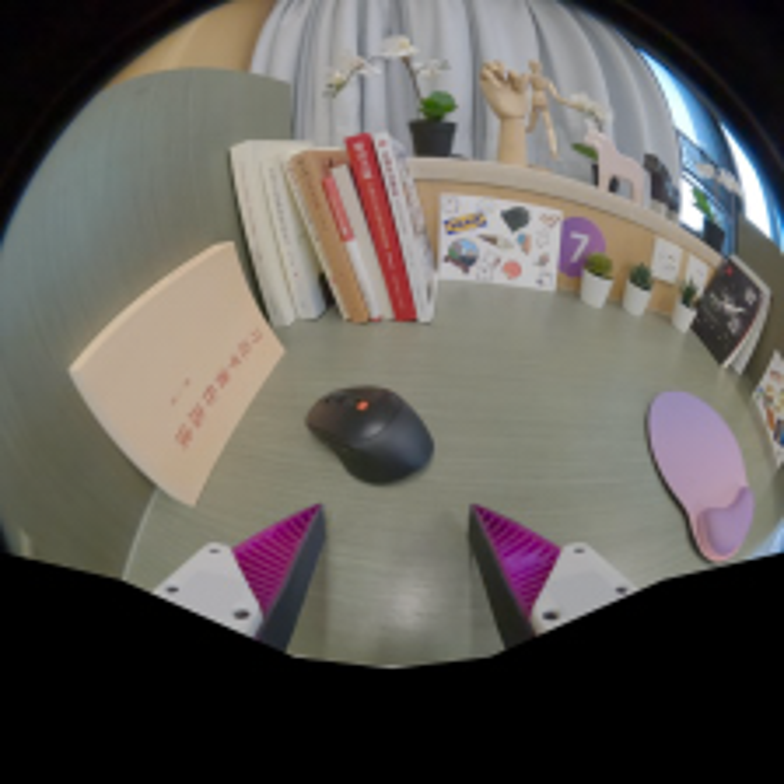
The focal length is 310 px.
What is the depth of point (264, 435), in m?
0.260
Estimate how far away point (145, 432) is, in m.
0.173
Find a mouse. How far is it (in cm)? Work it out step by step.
Location: (379, 439)
Edge pixels: (342, 459), (404, 403)
Size in the image = sqrt((404 - 342)**2 + (459 - 403)**2) = 84 px
Real size ~ 6.2 cm
Distance from the camera = focal length * real size / size in the image = 310 * 6.2 / 84 = 22.9 cm
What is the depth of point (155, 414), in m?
0.184
